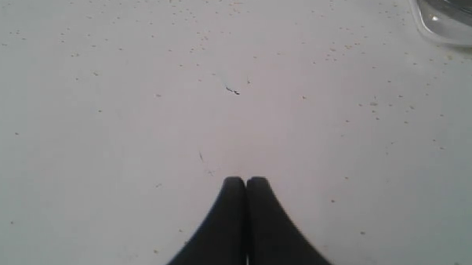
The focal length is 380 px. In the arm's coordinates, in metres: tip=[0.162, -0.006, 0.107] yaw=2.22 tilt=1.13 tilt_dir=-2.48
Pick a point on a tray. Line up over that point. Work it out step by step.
Tray: at (429, 19)
Spot straight below the gripper: below the image
Gap right in the image ≈ 0.174 m
Gap up in the image ≈ 0.249 m
Image right, in the arm's axes = (cos(yaw), sin(yaw)) = (cos(2.22), sin(2.22)) = (-0.605, 0.797)
Image up, in the arm's axes = (-sin(yaw), cos(yaw)) = (-0.797, -0.605)
Move = gap right × image right + gap up × image up = 0.174 × (-0.605, 0.797) + 0.249 × (-0.797, -0.605) = (-0.304, -0.012) m
Goal = tip + move = (0.162, -0.006) + (-0.304, -0.012) = (-0.142, -0.018) m
Distance to move = √((-0.304)² + (-0.012)²) = 0.304 m
Lined up to begin with (within 0.02 m)? 0.304 ≥ 0.02, so no
